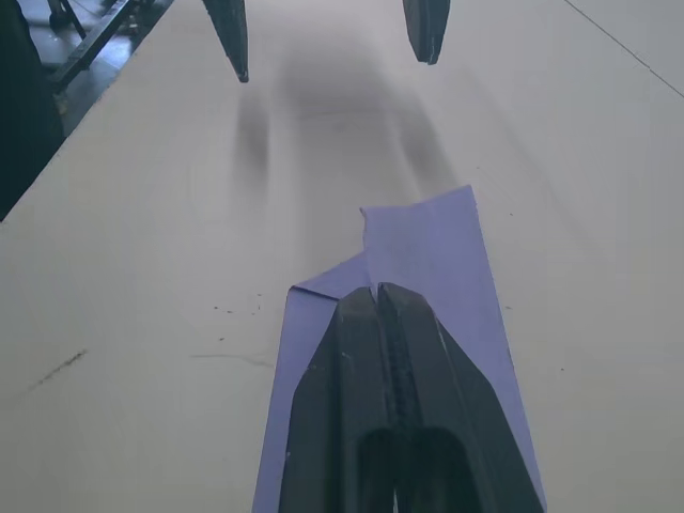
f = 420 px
### From where this photo was taken, how far away is the spot at 402,179?
About 19.2 cm.

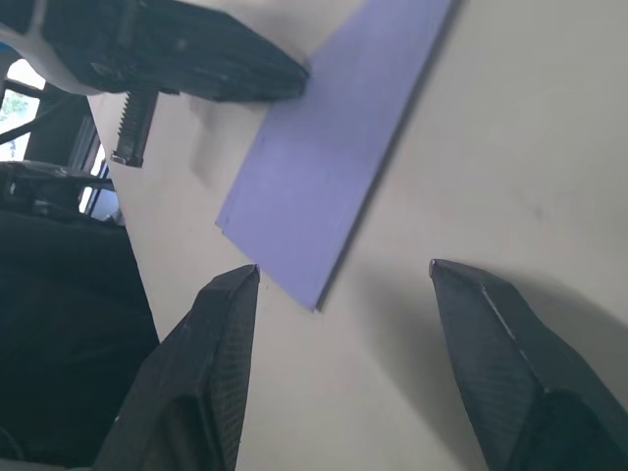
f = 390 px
### From where this photo was taken, how far away is the spot at 392,303?
About 12.1 cm.

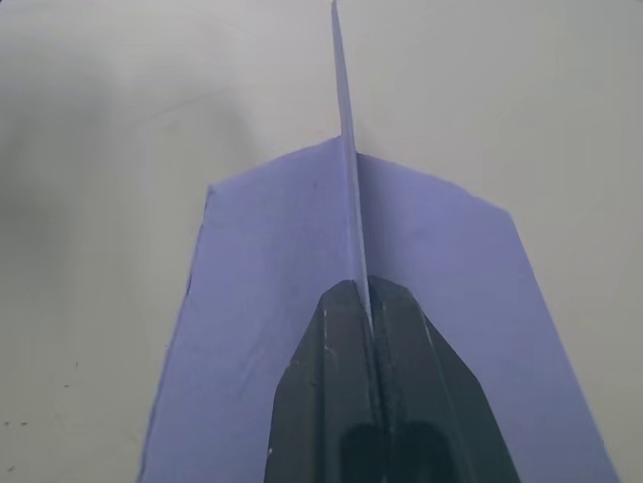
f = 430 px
### From where this photo was taken, how far away is the spot at 416,383?
About 6.2 cm.

